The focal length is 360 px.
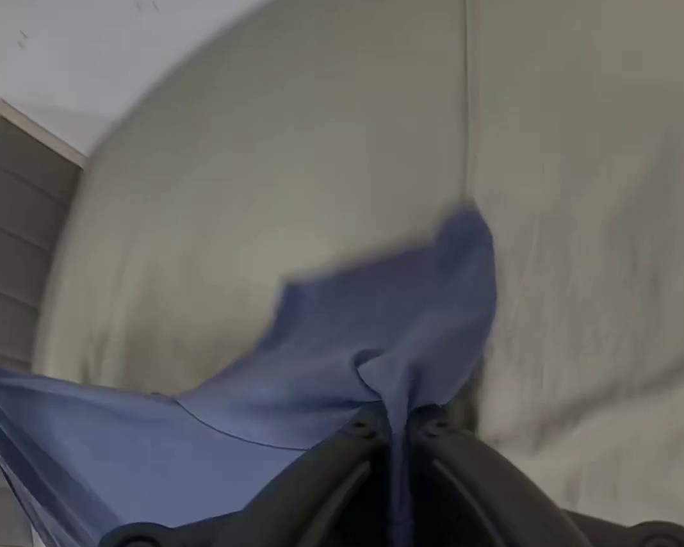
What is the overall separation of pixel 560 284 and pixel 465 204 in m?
0.09

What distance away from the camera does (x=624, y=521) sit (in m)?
0.13

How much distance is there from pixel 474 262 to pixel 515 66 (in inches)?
7.59

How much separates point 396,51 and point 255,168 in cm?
20.8

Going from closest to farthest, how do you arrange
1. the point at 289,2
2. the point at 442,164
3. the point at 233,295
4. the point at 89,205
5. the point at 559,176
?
the point at 559,176 → the point at 442,164 → the point at 233,295 → the point at 289,2 → the point at 89,205

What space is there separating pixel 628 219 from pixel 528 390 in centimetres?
12.8

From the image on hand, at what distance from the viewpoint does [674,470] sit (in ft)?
0.41

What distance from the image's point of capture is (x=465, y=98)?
0.922ft

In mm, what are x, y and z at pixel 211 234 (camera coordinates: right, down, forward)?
(-154, -44, 410)

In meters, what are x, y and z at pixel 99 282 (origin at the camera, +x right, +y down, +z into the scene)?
(-0.444, 0.021, 0.578)

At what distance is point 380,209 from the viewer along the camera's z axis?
29.0cm

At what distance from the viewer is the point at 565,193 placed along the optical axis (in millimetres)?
211

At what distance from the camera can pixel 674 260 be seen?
0.519 ft

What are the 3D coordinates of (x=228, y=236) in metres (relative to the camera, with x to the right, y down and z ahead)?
(-0.125, -0.039, 0.388)

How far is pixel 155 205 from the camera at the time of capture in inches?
20.89

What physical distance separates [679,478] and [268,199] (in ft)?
1.35

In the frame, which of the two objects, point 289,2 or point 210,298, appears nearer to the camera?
point 210,298

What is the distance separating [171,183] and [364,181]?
0.36 m

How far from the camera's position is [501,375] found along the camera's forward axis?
201mm

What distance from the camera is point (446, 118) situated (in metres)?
0.28

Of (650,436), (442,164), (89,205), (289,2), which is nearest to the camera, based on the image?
(650,436)

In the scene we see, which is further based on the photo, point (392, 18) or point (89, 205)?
point (89, 205)

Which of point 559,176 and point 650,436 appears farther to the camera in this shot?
point 559,176
